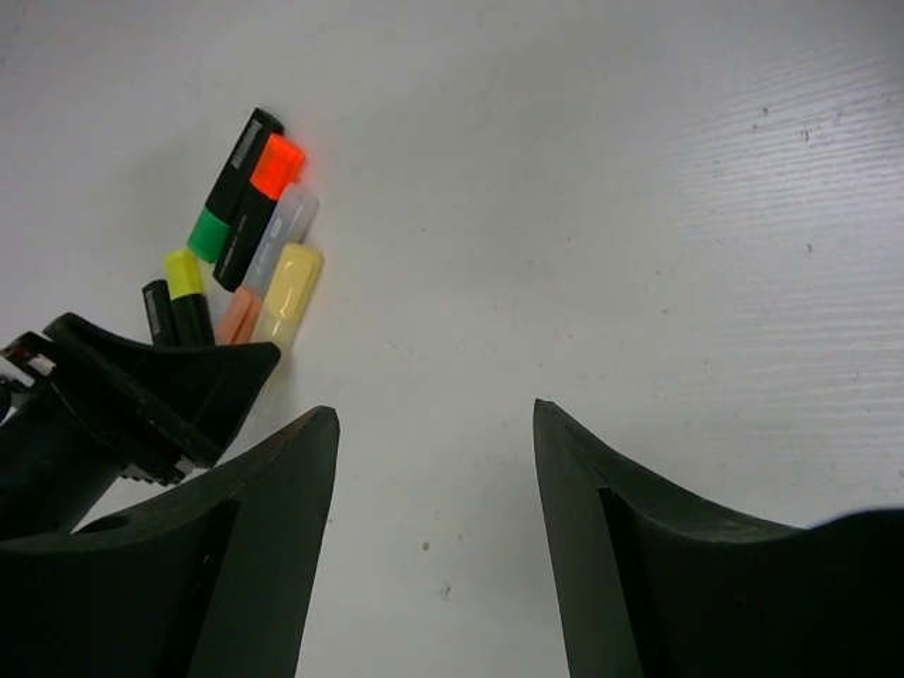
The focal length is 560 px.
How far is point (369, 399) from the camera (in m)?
0.329
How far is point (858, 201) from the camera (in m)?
0.213
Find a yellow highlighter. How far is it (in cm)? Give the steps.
Pixel: (300, 264)
Opposite edges: (270, 340), (307, 245)
Apparent span = sqrt((307 - 270)**2 + (340 - 245)**2) = 102 px
Actual span ~ 6.4 cm
Distance = focal length * actual span / apparent span = 560 * 6.4 / 102 = 35.1 cm
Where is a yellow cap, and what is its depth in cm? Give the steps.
Pixel: (184, 274)
Opposite edges: (178, 250), (187, 294)
Apparent span = sqrt((187 - 178)**2 + (294 - 250)**2) = 45 px
Actual span ~ 3.1 cm
Distance = focal length * actual span / apparent span = 560 * 3.1 / 45 = 38.6 cm
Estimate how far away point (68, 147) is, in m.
0.462
